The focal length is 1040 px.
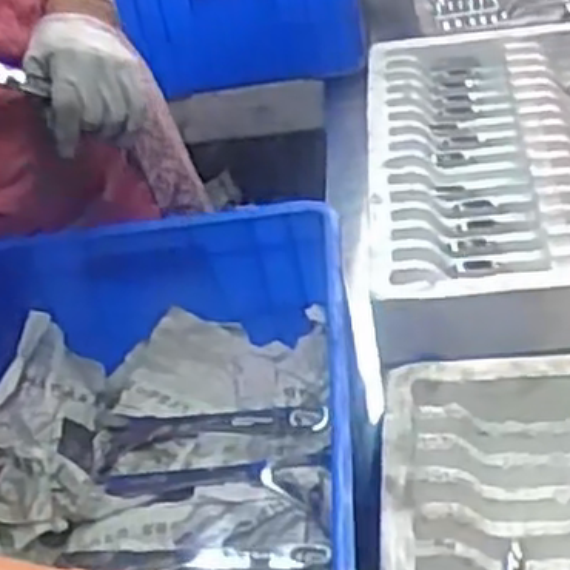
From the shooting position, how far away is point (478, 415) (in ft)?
2.835

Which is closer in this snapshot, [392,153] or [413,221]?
[413,221]

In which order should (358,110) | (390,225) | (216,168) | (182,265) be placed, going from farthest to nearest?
1. (216,168)
2. (358,110)
3. (390,225)
4. (182,265)

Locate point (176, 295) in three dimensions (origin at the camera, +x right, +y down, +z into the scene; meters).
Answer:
(-0.095, 0.008, 0.945)

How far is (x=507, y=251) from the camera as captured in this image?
1.043 meters

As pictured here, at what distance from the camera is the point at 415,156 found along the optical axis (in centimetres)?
120.3

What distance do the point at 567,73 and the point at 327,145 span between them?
38.9 centimetres

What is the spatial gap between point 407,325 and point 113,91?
34.7 cm

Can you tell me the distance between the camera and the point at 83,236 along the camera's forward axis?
92.2 cm

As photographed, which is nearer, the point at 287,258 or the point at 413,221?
the point at 287,258

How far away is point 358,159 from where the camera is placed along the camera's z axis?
1520 millimetres

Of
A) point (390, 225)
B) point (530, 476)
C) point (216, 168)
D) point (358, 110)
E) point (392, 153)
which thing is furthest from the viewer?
point (216, 168)

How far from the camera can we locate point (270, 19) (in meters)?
1.419

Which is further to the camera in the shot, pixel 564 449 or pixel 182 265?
pixel 182 265

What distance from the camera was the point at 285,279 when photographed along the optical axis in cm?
91.0

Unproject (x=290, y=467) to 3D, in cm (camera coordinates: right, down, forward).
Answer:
(0.5, 14.4, 83.6)

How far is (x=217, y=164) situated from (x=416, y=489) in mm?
942

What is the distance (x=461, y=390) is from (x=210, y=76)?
2.488 ft

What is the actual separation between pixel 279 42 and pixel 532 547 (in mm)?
875

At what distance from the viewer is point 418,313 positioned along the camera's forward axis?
990 millimetres

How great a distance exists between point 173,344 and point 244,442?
0.134 metres

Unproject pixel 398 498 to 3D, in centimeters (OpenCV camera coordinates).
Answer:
(8.6, 16.1, 79.0)

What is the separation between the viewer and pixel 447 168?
3.865 feet
